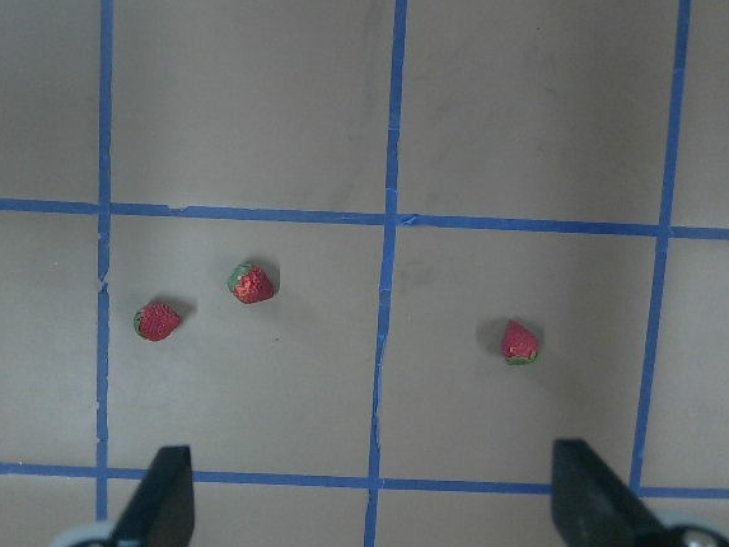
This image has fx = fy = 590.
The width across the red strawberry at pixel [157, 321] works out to 34 mm.
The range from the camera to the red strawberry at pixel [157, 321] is 484 mm.
